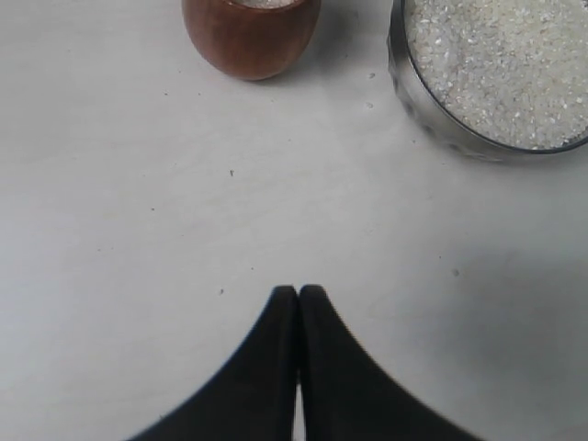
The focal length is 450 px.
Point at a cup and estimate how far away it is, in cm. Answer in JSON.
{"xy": [250, 35], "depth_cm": 22.4}
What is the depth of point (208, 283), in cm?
25.8
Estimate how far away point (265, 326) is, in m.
0.093
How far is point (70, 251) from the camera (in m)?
0.248
